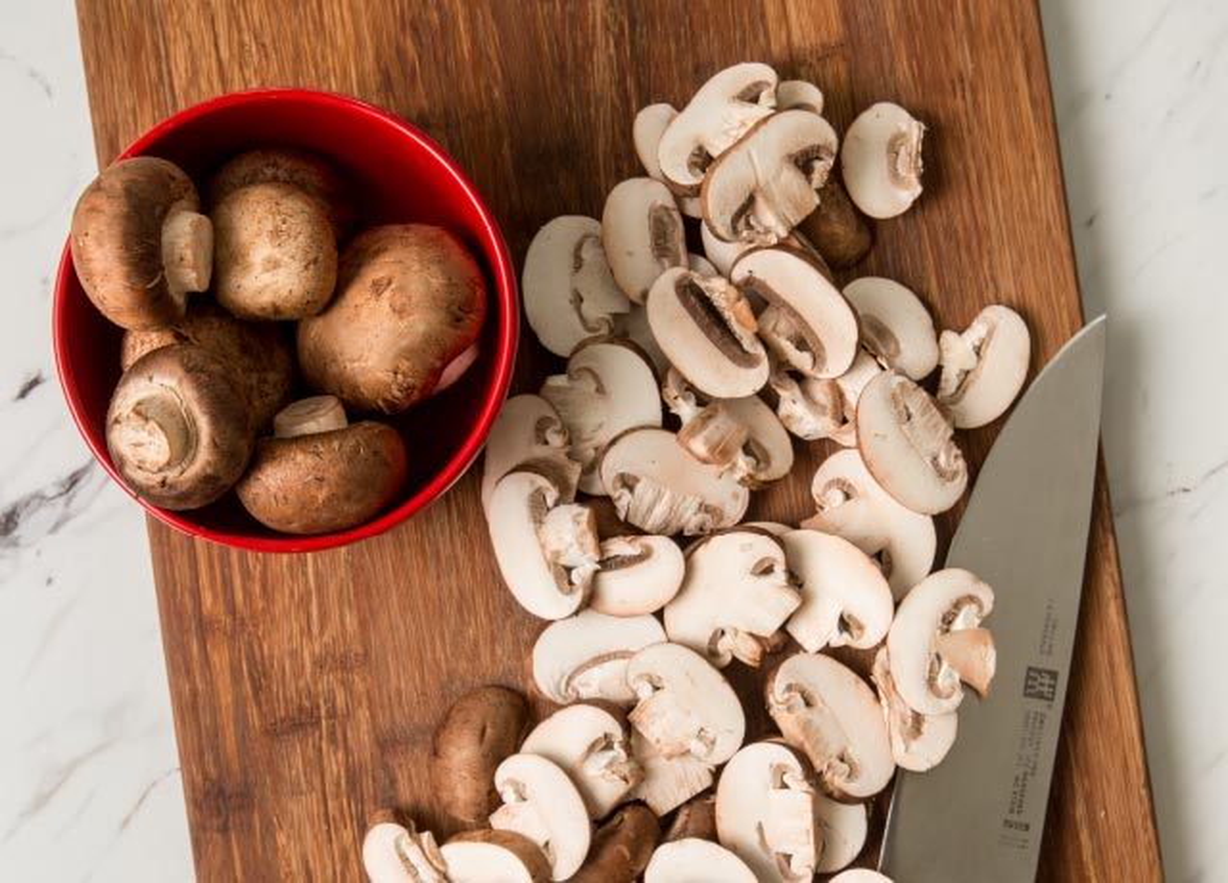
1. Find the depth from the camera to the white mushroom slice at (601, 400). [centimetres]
60
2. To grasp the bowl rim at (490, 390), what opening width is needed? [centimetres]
12
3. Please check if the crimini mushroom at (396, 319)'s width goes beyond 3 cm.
yes
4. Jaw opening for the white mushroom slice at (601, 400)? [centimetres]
5
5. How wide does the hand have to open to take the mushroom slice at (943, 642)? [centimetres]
4
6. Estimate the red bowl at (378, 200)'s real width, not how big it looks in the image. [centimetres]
13
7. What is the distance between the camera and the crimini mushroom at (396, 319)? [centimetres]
53
